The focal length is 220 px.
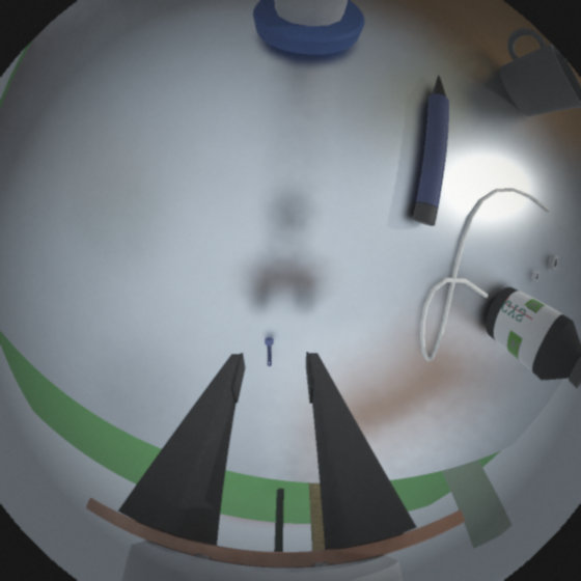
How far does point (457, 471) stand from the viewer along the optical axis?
1.334 meters

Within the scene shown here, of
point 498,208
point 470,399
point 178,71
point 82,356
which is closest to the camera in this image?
point 178,71

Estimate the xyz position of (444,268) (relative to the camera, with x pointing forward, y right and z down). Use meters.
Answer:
(0.162, 0.134, -0.019)

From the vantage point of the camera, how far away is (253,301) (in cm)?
17.2

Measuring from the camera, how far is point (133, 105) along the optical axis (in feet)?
0.367

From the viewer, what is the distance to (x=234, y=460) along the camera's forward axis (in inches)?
10.08

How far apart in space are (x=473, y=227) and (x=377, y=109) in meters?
0.131

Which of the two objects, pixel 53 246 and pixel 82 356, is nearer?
pixel 53 246

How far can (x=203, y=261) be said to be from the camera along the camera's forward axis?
6.34 inches

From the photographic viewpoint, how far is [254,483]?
1644 mm

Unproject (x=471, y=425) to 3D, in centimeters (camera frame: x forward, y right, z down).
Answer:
(25.3, 32.2, 24.1)

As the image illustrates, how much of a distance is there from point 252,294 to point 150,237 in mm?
97

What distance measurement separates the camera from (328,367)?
0.193 metres

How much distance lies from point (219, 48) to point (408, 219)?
214 mm

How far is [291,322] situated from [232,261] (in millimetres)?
65

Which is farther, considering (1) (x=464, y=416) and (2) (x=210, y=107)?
(1) (x=464, y=416)

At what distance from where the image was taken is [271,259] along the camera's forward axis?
6.33 inches
